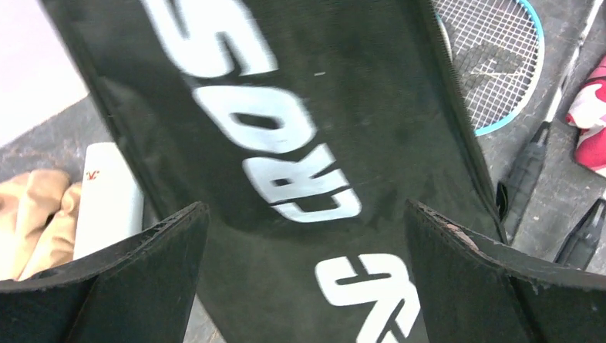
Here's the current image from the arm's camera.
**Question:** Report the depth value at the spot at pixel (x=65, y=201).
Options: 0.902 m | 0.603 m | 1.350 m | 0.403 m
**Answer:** 0.403 m

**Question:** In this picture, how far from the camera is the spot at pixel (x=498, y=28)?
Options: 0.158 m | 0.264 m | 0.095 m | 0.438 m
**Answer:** 0.438 m

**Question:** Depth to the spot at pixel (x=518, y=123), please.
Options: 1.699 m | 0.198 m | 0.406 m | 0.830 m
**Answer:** 0.406 m

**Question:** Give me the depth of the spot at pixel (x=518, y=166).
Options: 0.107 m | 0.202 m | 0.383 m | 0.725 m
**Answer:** 0.383 m

